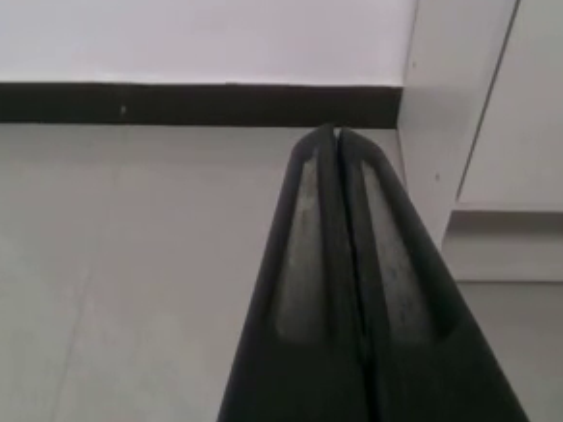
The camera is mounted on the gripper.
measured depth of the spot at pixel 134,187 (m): 0.66
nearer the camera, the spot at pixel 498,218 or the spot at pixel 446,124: spot at pixel 446,124
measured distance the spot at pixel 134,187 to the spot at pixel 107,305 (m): 0.14
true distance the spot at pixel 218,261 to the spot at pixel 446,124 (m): 0.25
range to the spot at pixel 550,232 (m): 0.61
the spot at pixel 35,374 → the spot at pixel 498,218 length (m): 0.45
